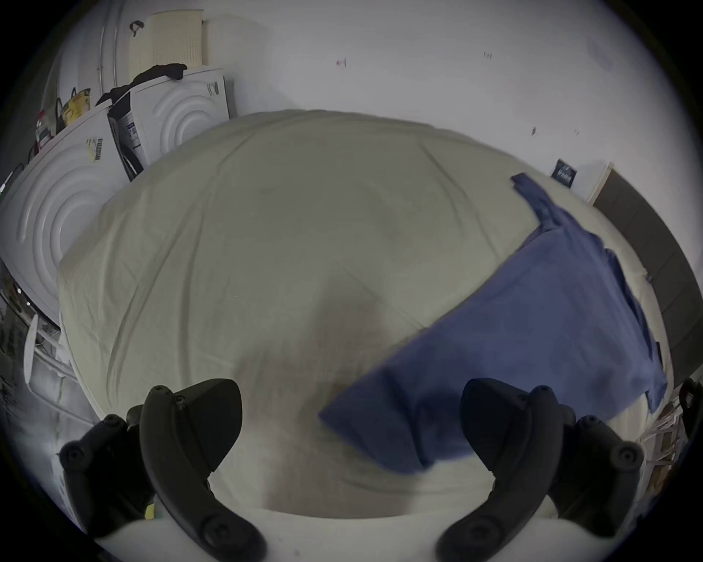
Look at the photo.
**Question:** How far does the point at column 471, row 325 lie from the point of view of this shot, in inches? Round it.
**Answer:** 5 in

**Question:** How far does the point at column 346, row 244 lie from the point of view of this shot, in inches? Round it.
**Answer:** 7 in

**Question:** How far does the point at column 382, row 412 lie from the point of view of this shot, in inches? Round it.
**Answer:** 4 in

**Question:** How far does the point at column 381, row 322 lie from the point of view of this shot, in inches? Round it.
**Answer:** 6 in

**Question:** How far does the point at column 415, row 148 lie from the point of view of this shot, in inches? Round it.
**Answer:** 15 in

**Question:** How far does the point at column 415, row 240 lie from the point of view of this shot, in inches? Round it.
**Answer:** 8 in

